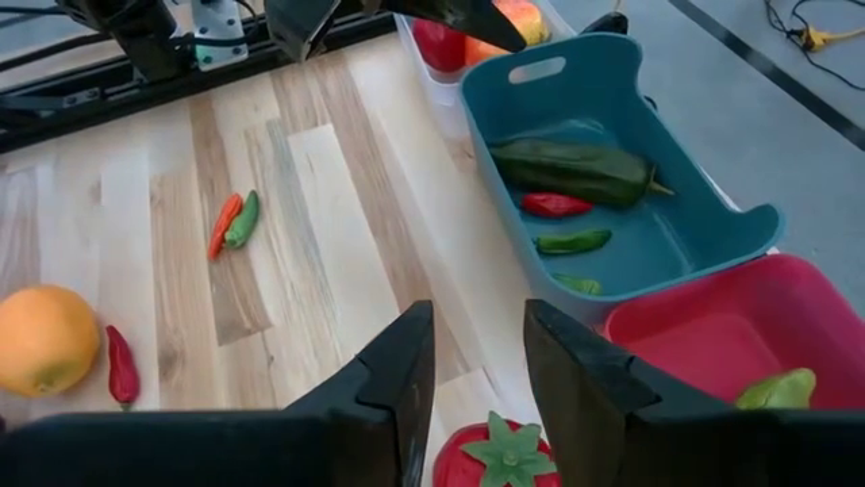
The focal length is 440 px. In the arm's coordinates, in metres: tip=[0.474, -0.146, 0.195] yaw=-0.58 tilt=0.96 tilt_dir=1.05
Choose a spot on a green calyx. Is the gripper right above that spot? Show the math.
Green calyx: at (499, 457)
Going straight down, the gripper lands at: (482, 434)
Gap right in the picture ≈ 0.008 m
Gap up in the picture ≈ -0.010 m
Picture right, in the arm's axes = (cos(yaw), sin(yaw)) = (cos(-0.58), sin(-0.58)) = (0.836, -0.548)
Picture up, in the arm's axes = (-sin(yaw), cos(yaw)) = (0.548, 0.836)
Move = gap right × picture right + gap up × picture up = 0.008 × (0.836, -0.548) + (-0.010) × (0.548, 0.836) = (0.001, -0.013) m
Target = tip + move = (0.474, -0.146) + (0.001, -0.013) = (0.475, -0.159) m
Distance to move = √(0.001² + (-0.013)²) = 0.013 m
Lined up (within 0.02 m)? 0.013 < 0.02, so yes
